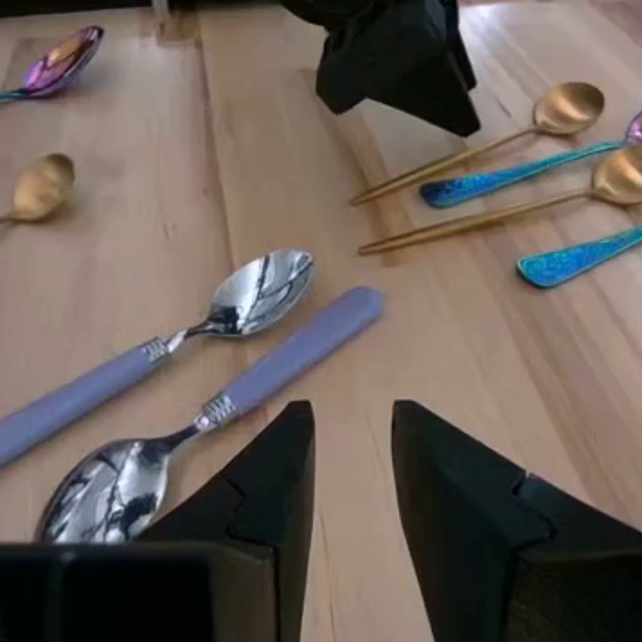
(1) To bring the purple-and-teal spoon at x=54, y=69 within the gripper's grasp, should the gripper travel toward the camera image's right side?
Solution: no
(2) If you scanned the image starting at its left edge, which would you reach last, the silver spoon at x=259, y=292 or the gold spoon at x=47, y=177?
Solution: the silver spoon
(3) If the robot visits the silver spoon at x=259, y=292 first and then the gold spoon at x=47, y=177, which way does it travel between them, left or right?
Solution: left
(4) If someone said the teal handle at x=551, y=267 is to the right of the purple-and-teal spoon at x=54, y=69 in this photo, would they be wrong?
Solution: no
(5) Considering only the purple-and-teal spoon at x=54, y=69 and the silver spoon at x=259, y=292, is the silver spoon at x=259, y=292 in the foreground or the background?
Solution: the foreground
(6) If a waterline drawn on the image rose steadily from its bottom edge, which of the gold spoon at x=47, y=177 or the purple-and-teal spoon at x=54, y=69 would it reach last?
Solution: the purple-and-teal spoon
